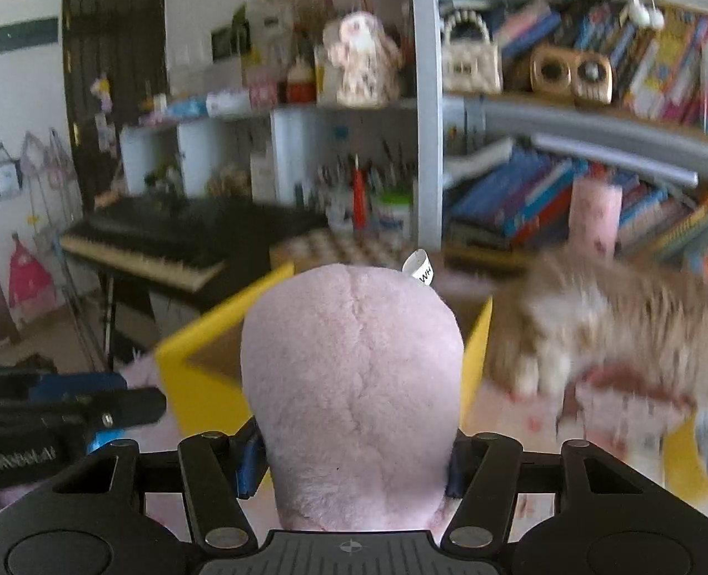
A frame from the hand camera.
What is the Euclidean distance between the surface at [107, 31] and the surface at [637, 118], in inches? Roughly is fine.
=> Approximately 85in.
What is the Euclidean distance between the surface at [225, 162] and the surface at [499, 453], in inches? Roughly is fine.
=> Approximately 53in.
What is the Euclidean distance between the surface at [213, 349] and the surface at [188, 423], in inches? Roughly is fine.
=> Approximately 3in.
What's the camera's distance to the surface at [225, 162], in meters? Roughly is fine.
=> Approximately 1.26m.
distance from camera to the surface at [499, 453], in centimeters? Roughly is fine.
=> Approximately 8cm.
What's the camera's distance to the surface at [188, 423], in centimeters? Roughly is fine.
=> Approximately 34cm.
